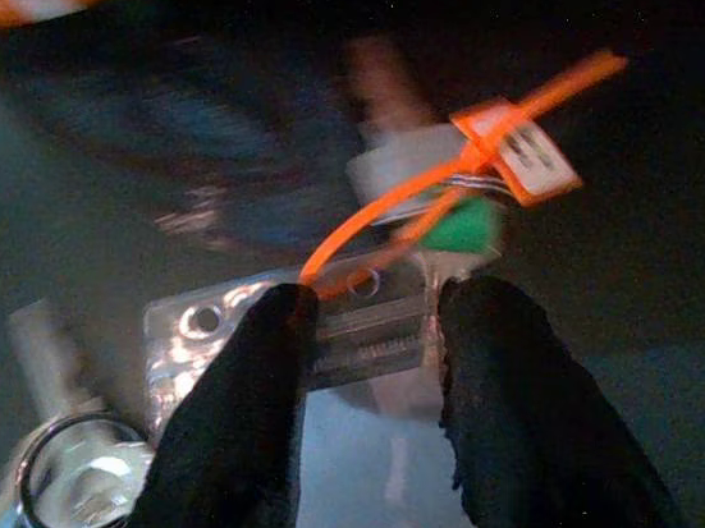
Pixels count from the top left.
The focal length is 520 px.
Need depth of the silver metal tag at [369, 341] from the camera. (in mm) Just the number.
109
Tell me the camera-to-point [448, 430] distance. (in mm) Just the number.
96
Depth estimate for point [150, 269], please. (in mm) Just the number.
116
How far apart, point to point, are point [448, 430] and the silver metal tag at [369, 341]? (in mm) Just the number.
24
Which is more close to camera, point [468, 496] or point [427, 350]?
point [468, 496]
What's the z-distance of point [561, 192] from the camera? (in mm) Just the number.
115
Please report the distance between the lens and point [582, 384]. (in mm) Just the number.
72
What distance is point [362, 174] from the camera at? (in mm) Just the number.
118
